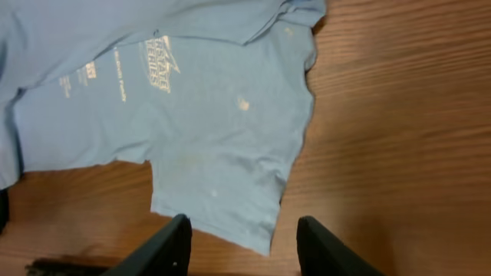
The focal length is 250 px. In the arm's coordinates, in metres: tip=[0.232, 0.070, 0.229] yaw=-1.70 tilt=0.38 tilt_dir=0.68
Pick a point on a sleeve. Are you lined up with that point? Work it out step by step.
Sleeve: at (222, 191)
Going straight down, the gripper lands at: (296, 134)
Error right in the image ~ -0.103 m
Error up in the image ~ -0.091 m
Image right, in the arm's axes = (cos(yaw), sin(yaw)) = (cos(-1.70), sin(-1.70)) = (-0.129, -0.992)
Image up, in the arm's axes = (-sin(yaw), cos(yaw)) = (0.992, -0.129)
Move = error right * image right + error up * image up = -0.103 * (-0.129, -0.992) + (-0.091) * (0.992, -0.129) = (-0.077, 0.114) m
New position = tip + move = (0.232, 0.070) + (-0.077, 0.114) = (0.155, 0.184) m
Distance to move = sqrt((-0.077)**2 + 0.114**2) = 0.138 m
Lined up (within 0.02 m)? 0.138 >= 0.02, so no
